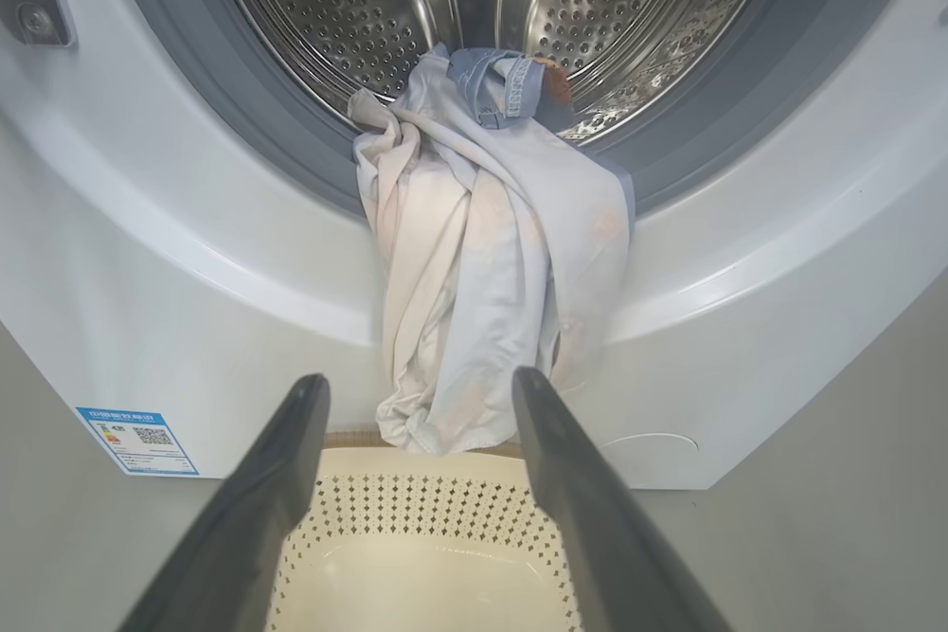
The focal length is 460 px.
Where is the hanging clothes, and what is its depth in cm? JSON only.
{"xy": [491, 252], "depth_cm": 22.0}
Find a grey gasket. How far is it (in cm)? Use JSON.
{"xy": [255, 111], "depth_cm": 20.4}
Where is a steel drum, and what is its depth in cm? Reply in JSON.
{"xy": [396, 16], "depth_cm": 45.6}
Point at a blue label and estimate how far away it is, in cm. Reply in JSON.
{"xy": [134, 441], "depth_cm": 35.4}
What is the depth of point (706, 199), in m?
0.24
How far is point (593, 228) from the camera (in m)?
0.23
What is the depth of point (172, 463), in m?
0.38
